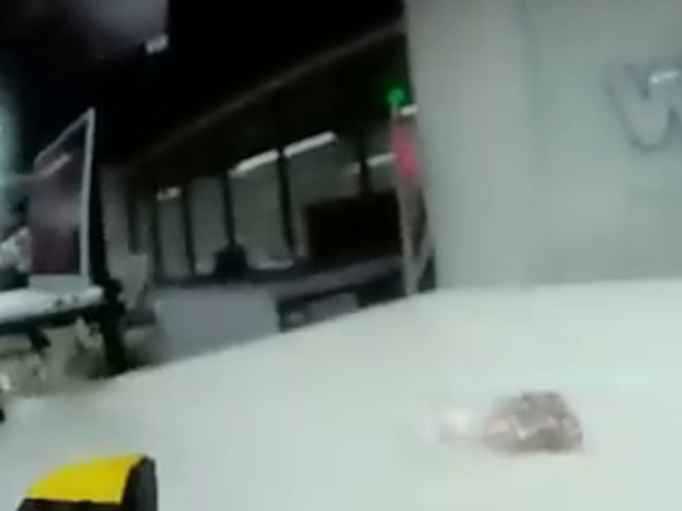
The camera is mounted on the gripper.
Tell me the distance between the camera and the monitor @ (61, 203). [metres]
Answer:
Around 0.692 m.
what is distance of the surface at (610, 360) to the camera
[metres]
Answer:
Around 0.482 m.
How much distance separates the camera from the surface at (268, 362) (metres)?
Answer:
Around 0.710 m.
